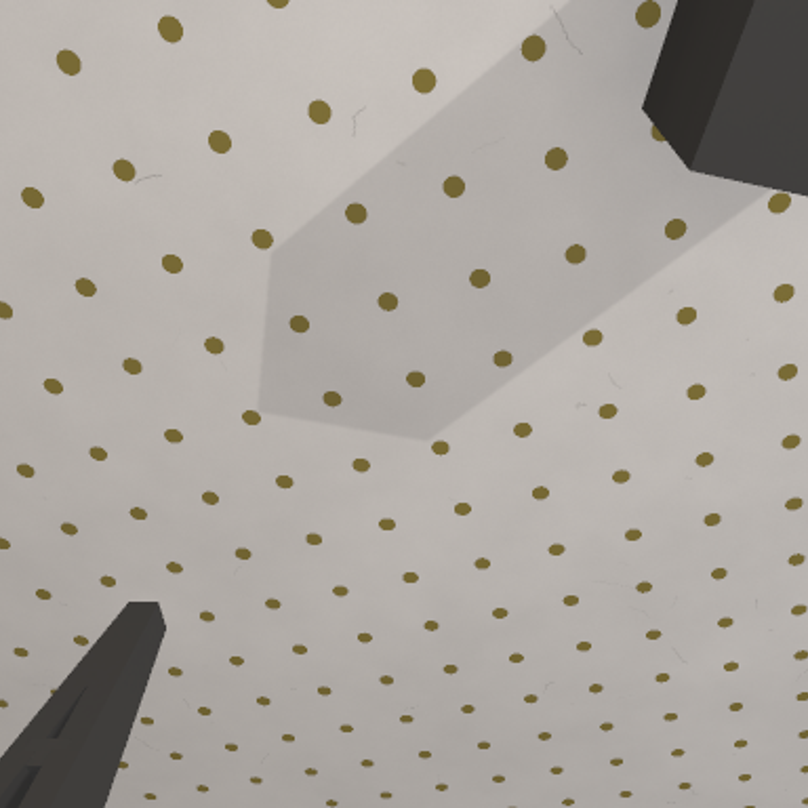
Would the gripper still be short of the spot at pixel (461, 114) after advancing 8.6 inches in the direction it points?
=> no
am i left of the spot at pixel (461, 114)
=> no
